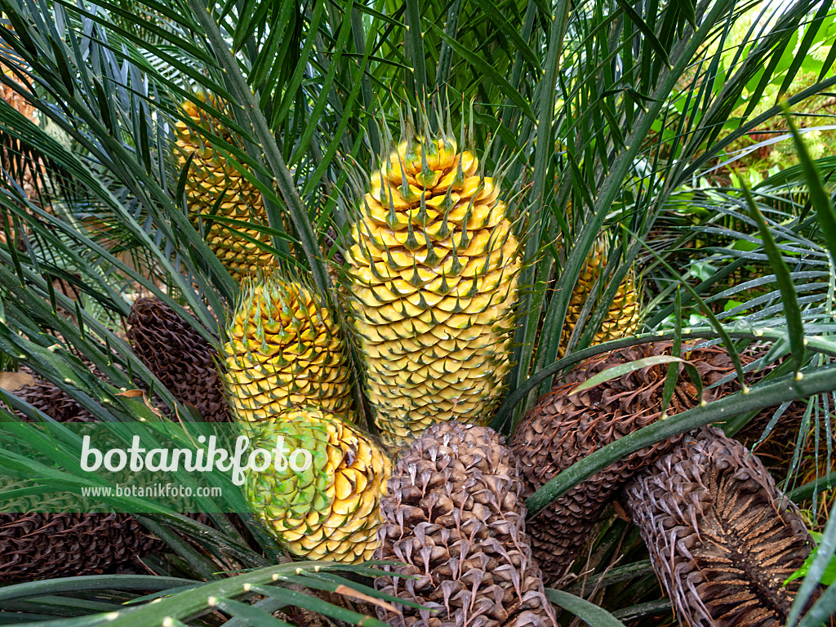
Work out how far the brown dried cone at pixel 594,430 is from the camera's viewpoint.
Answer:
760 mm
